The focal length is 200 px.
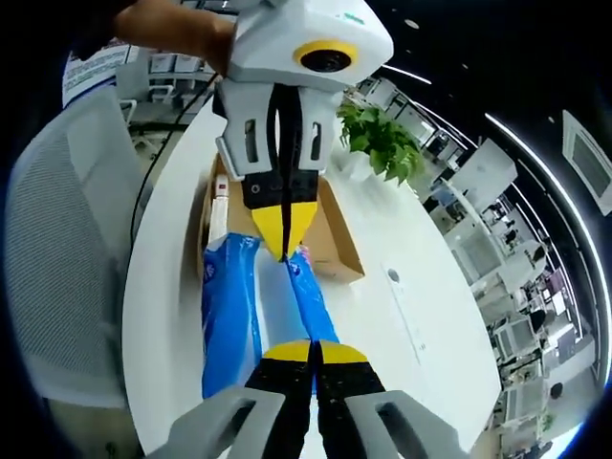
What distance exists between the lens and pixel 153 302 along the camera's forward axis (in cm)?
22.4

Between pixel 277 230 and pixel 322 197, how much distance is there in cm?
42.1

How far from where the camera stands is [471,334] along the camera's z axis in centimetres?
55.3

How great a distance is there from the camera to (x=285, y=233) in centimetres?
14.4

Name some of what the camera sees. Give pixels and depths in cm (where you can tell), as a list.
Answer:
- grey mesh chair (67,240)
- open cardboard shoe box (336,244): 45.9 cm
- slim white carton (222,205): 31.5 cm
- potted plant (381,139): 59.7 cm

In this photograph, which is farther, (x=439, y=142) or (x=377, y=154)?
(x=439, y=142)

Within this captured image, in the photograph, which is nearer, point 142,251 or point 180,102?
point 142,251

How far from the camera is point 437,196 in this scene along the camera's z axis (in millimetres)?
3379

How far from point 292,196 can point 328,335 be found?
3.70 inches

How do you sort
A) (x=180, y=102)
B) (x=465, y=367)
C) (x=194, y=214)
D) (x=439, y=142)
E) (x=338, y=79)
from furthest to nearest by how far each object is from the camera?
(x=439, y=142) > (x=180, y=102) > (x=465, y=367) > (x=194, y=214) > (x=338, y=79)

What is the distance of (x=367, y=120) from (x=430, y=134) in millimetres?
6381

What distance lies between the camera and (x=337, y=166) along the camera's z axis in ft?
2.554

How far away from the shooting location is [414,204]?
97.8cm

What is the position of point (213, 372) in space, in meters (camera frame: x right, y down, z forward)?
(-0.059, 0.074, 0.090)

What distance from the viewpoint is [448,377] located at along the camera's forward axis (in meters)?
0.381

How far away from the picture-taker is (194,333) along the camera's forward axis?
234 mm

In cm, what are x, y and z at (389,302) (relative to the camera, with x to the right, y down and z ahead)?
(17.8, 13.7, 45.0)
